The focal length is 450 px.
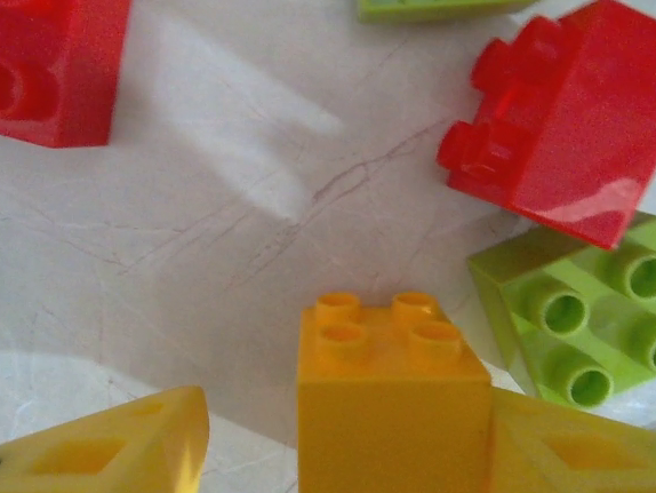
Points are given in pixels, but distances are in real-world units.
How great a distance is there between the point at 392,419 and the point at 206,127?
0.065 meters

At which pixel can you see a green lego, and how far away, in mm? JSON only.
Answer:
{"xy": [592, 312], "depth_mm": 84}

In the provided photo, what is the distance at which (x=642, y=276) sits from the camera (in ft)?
0.260

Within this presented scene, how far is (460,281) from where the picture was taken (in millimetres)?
101

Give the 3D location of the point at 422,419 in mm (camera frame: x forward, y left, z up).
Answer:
(72, -15, -28)

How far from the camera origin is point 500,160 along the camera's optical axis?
2.69 inches

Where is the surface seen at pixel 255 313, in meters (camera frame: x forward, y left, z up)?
(0.101, 0.016, -0.015)

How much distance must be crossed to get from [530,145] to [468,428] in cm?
4.5

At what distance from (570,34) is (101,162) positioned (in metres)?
0.088

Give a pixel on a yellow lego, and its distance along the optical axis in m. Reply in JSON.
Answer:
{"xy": [392, 411], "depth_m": 0.071}

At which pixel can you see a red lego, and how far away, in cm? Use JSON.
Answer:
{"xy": [575, 118], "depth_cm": 6.3}

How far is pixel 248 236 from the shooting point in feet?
0.317

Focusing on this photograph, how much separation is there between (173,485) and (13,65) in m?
0.071

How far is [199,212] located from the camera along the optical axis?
0.095m

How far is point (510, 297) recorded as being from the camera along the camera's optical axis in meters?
0.082

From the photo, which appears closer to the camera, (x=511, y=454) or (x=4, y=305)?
(x=511, y=454)

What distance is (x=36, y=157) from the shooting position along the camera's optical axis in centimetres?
9.1

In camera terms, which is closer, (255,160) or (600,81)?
(600,81)

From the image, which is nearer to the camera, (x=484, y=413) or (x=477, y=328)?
(x=484, y=413)

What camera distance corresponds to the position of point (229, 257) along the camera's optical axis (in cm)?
9.8
